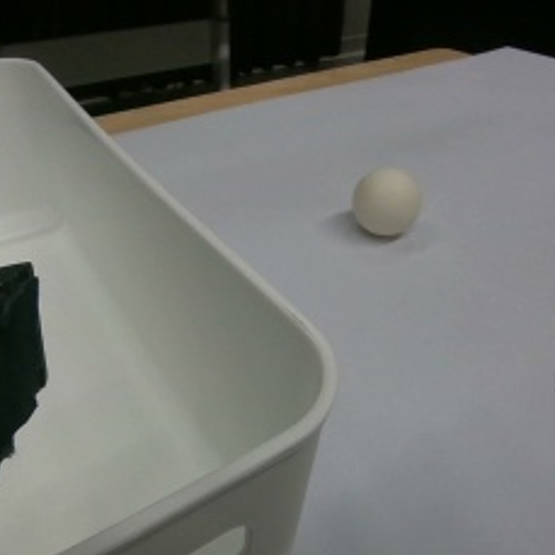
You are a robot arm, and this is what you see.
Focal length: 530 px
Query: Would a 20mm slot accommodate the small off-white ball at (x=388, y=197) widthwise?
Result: no
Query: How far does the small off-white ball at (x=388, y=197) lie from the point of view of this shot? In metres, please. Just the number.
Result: 0.298
